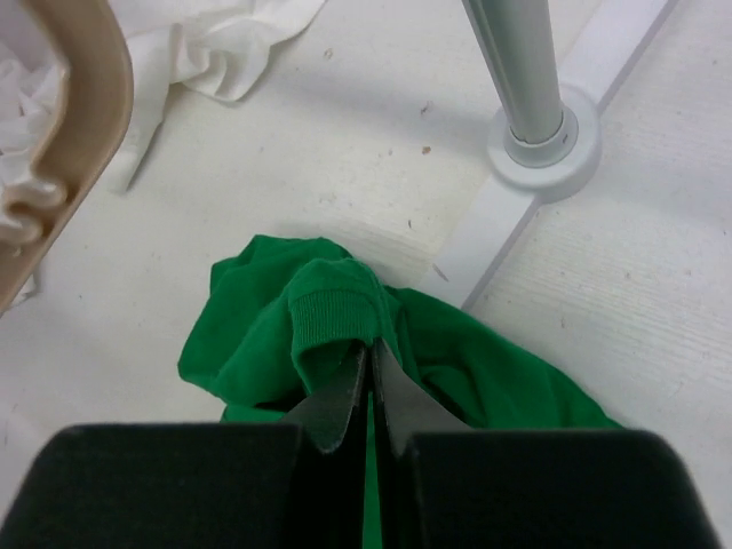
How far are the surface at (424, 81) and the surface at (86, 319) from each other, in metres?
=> 0.351 m
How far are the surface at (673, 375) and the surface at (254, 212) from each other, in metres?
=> 0.281 m
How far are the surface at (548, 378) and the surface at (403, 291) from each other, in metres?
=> 0.090 m
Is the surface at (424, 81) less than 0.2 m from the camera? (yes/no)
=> no
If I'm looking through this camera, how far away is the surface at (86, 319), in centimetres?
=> 39.9 cm
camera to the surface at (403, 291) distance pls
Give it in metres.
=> 0.258 m
